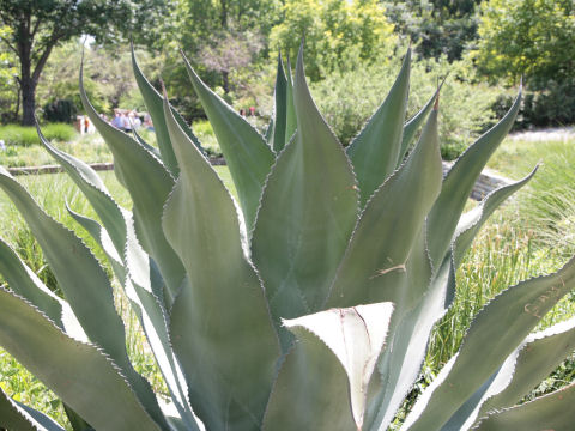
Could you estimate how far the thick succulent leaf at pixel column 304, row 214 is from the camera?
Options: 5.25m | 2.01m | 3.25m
2.01m
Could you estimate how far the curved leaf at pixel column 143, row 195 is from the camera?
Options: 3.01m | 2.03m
2.03m
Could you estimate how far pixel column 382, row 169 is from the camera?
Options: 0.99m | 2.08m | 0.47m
2.08m
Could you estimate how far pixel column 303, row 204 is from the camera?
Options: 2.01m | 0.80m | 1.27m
2.01m
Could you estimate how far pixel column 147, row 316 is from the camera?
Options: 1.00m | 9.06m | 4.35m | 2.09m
2.09m
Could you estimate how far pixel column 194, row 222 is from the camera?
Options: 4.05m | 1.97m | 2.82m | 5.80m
1.97m
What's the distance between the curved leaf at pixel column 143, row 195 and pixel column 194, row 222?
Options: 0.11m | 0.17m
0.17m
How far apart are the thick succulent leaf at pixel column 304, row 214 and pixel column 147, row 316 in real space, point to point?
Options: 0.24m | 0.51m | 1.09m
0.51m
